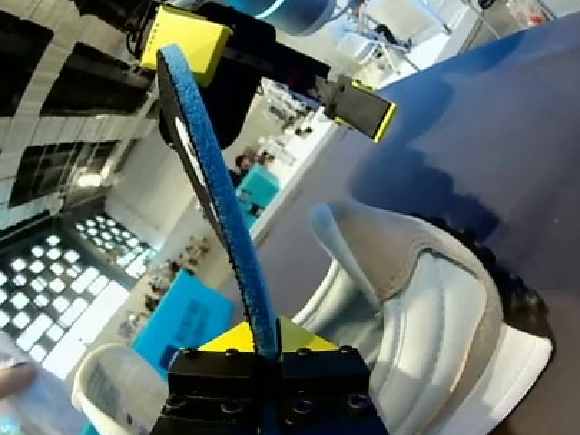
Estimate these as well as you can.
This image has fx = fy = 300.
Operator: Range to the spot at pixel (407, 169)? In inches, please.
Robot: 13.1 in
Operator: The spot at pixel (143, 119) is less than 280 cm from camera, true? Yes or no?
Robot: no
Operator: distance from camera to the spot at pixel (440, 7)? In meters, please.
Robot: 2.292 m
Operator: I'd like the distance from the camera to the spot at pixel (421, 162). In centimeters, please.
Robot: 31.1 cm
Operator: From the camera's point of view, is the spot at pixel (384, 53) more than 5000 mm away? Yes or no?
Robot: no
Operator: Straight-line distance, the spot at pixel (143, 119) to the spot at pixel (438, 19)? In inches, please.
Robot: 248.7 in
